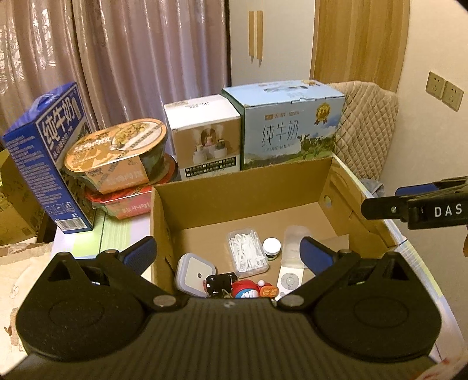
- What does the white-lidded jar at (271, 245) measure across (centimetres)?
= 3.3
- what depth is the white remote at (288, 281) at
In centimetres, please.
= 32.7
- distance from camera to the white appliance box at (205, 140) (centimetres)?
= 39.6
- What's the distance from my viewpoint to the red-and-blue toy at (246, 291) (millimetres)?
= 292
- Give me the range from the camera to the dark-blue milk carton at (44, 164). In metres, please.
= 0.277
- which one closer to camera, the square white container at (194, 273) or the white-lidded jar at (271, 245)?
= square white container
